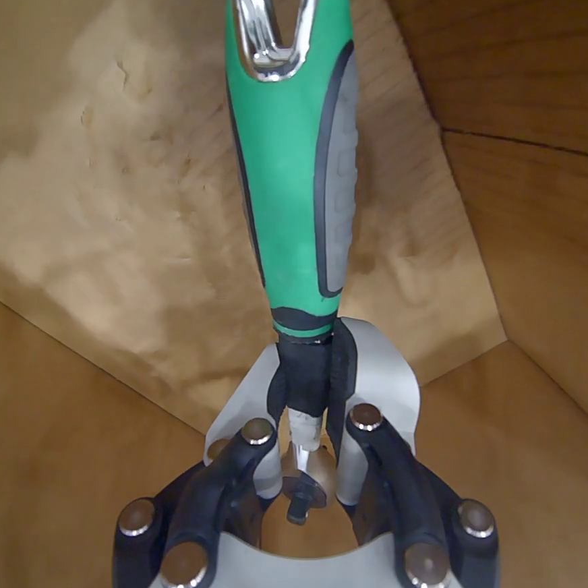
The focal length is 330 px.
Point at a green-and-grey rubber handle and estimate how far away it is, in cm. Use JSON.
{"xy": [293, 128], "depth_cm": 6.8}
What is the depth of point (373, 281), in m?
0.19
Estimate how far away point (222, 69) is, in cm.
12.5
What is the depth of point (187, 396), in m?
0.22
